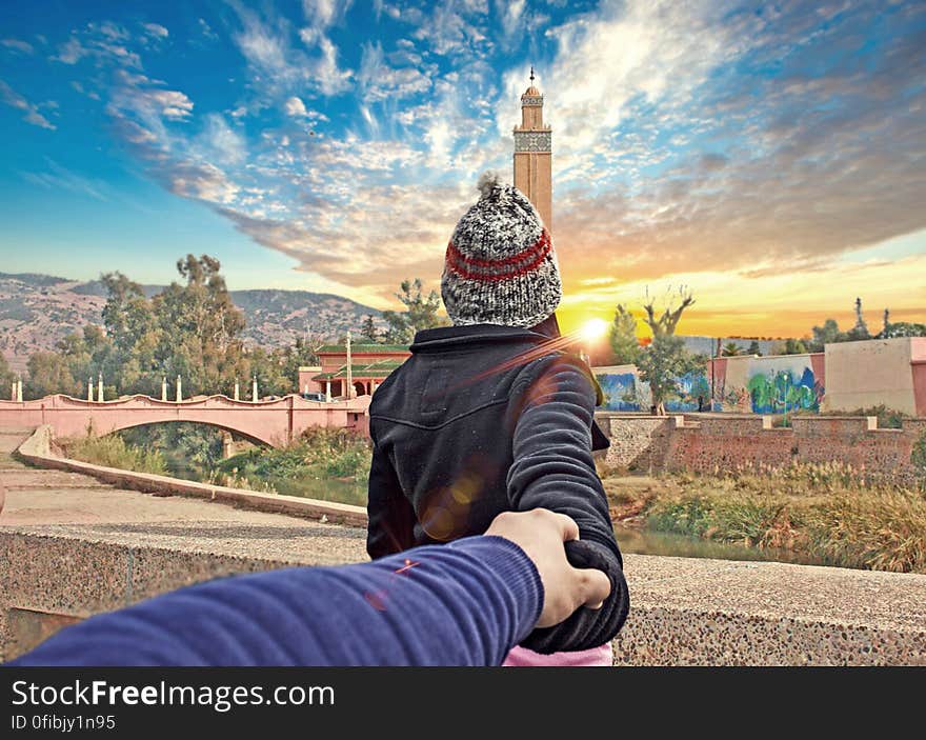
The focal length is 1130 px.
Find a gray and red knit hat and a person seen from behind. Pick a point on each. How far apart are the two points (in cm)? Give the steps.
Gray and red knit hat: at (500, 262), depth ≈ 213.1 cm
Person seen from behind: at (498, 418), depth ≈ 206.0 cm
Offset in the image plane ≈ 29.2 cm
Depth offset = 213.1 − 206.0 = 7.1 cm
Total distance = √(offset in the image plane² + depth offset²) = √(29.2² + 7.1²) = 30.1 cm
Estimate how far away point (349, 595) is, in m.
1.647
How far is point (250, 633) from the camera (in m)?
1.627
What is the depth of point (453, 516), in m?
2.095
